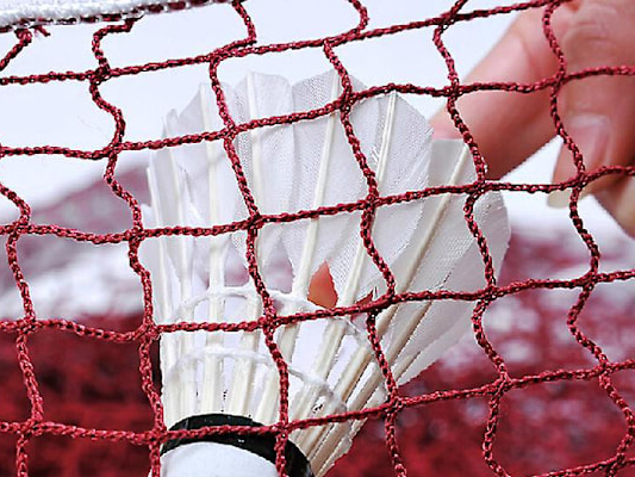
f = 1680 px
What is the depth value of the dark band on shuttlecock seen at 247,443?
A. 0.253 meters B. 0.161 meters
A. 0.253 meters
